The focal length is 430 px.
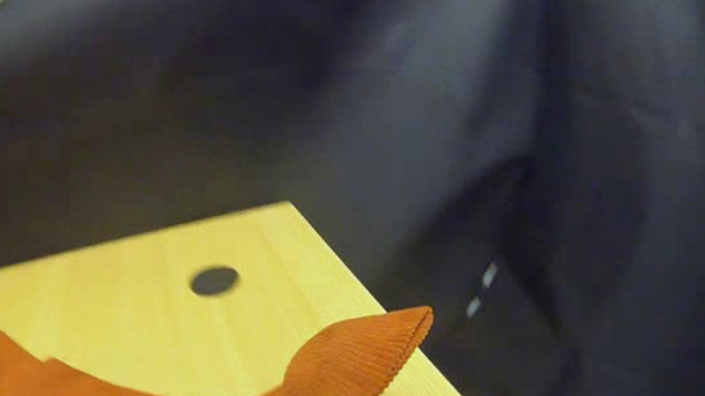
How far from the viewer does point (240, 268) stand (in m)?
0.448

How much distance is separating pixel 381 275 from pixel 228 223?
25.8 centimetres

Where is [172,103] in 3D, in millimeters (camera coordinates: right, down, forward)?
(-203, -129, 439)

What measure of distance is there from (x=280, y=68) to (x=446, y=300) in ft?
1.795

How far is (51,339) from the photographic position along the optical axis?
0.314 m

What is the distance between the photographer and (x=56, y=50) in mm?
334

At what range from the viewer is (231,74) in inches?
17.94

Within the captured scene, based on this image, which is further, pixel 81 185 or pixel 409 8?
pixel 409 8

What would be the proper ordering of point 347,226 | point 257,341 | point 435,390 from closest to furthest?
1. point 435,390
2. point 257,341
3. point 347,226

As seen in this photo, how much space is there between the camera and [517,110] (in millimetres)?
579

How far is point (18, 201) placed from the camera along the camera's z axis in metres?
0.393

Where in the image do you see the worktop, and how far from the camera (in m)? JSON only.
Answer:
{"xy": [143, 311], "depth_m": 0.368}

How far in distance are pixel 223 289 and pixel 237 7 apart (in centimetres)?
35.7

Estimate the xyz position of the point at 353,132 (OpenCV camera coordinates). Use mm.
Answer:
(3, -102, 561)

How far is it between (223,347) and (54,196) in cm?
31.1

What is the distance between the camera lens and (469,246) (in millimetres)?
686

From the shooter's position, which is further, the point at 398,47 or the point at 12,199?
the point at 398,47

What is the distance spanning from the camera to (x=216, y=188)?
533 mm
